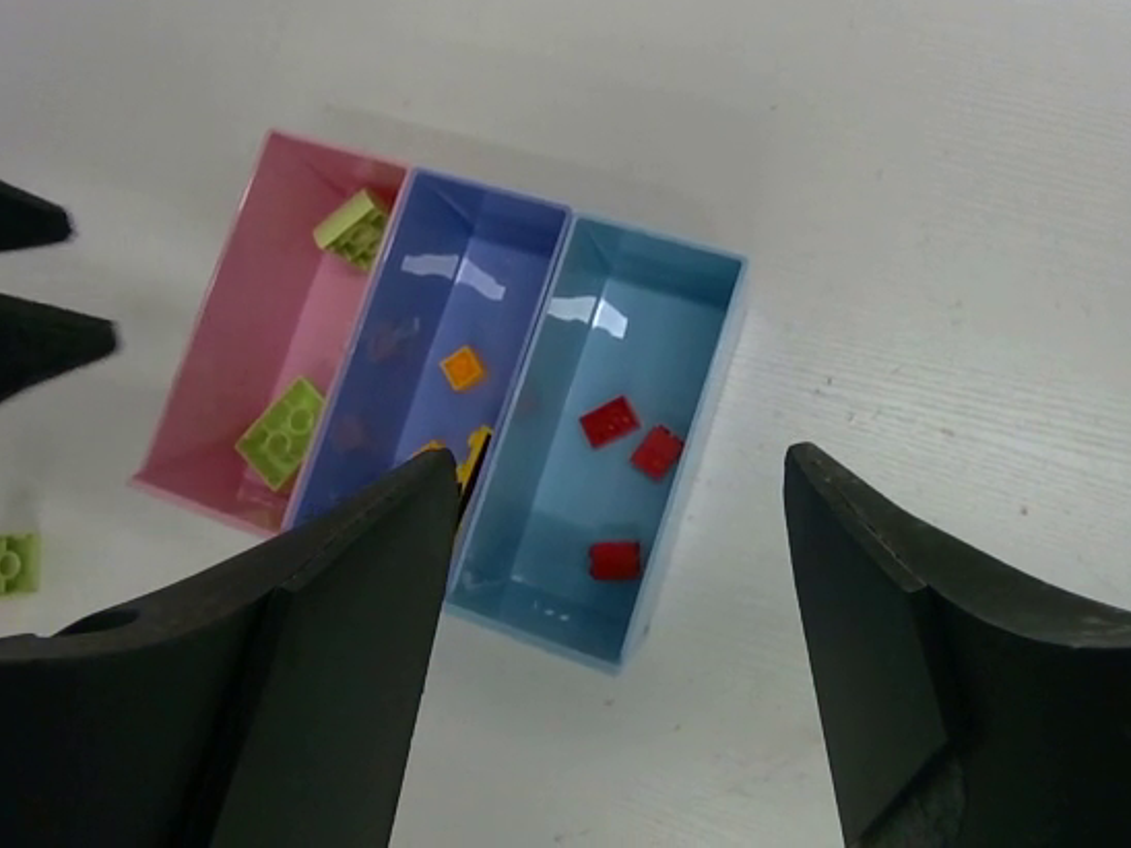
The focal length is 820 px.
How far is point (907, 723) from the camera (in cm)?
7.9
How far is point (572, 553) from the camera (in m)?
0.376
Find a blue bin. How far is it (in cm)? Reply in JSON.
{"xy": [640, 316], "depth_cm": 39.0}
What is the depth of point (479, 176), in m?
0.419
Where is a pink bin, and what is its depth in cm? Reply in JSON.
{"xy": [279, 312], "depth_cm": 39.8}
